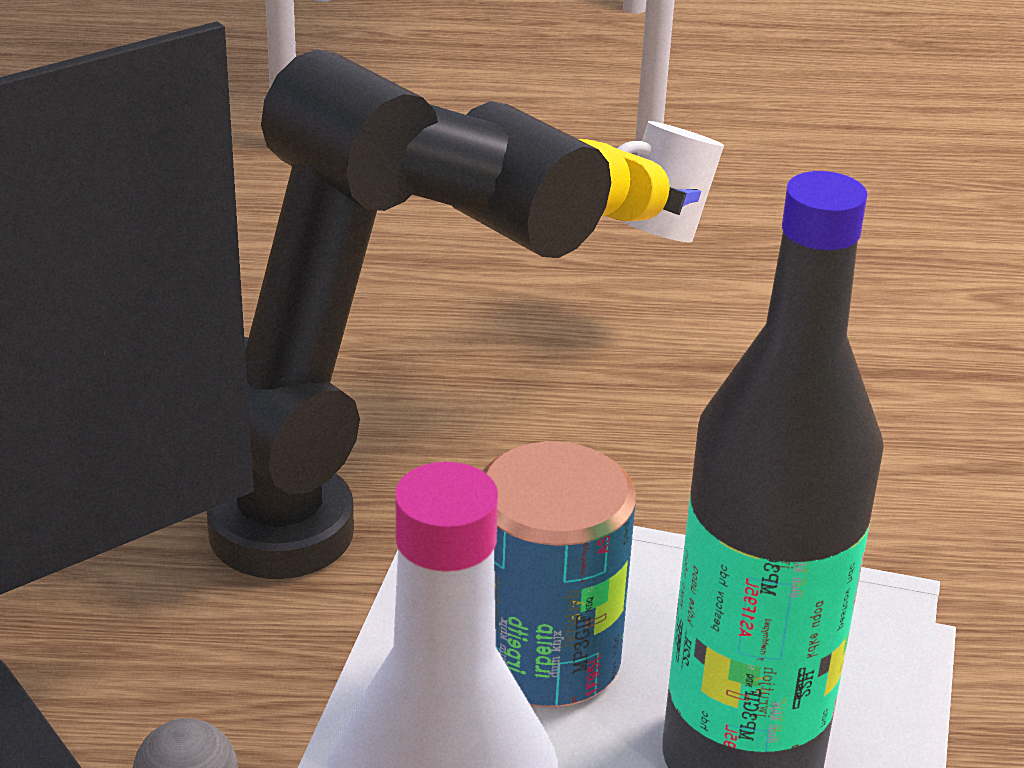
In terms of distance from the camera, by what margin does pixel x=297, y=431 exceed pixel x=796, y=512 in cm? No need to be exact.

58 cm, approximately.

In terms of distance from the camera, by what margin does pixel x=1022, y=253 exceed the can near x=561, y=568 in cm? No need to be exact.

98 cm, approximately.

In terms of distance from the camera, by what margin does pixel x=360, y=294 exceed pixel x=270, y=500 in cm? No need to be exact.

34 cm, approximately.

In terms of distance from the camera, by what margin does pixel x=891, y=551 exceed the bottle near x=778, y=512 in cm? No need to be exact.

70 cm, approximately.

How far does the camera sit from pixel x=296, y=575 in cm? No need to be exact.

138 cm from the camera.

